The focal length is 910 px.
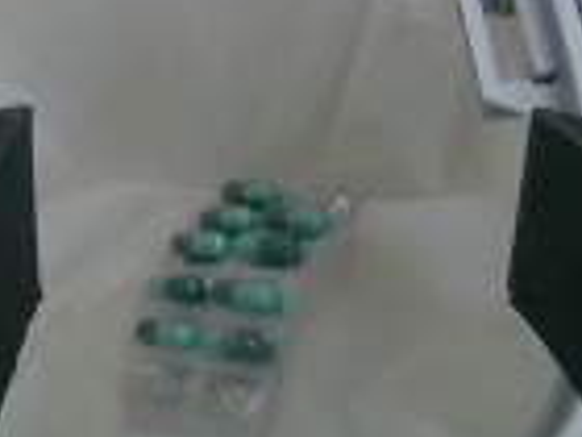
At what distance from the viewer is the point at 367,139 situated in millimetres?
258

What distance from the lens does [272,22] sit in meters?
0.242

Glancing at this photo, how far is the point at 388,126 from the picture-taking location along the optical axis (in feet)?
0.815

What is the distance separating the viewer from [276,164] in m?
0.285

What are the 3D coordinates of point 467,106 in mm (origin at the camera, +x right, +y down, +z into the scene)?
(40, -26, 212)

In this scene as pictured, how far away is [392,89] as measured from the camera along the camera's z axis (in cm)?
24.1

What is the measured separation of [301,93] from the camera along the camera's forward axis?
262 millimetres

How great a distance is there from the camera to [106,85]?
24.9cm

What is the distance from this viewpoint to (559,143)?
0.317ft

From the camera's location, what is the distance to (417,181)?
0.240 m
